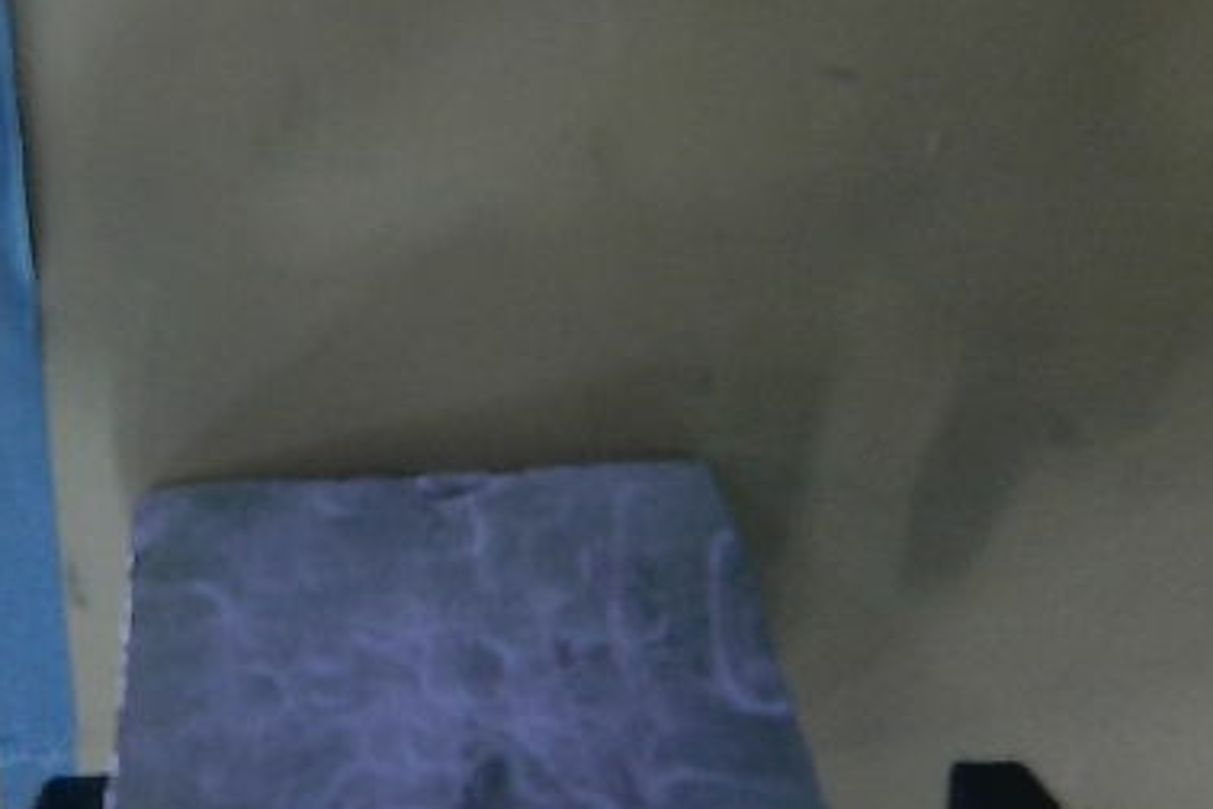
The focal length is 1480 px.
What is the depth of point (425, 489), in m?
0.157
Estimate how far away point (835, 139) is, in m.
0.141
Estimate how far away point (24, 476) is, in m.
0.157
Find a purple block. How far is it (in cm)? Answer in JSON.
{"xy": [470, 784], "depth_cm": 12.1}
